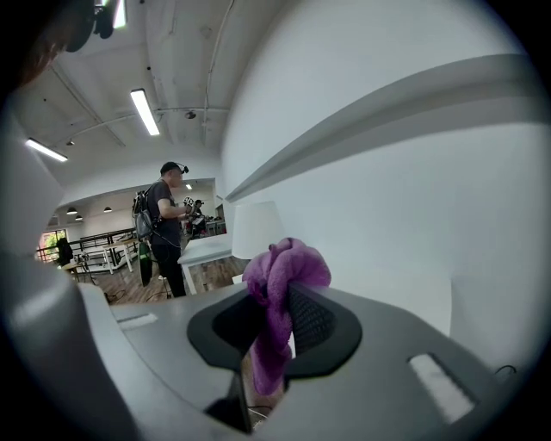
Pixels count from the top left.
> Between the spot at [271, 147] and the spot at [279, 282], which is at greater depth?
spot at [271, 147]
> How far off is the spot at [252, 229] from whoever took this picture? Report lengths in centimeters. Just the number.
39.1
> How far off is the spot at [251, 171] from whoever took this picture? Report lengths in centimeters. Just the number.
131.4
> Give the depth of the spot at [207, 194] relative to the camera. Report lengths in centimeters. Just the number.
431.3
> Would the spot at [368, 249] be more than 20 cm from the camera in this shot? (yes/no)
yes
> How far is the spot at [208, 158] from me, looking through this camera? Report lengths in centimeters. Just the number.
316.2
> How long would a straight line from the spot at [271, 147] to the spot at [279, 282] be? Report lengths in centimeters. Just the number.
100.3
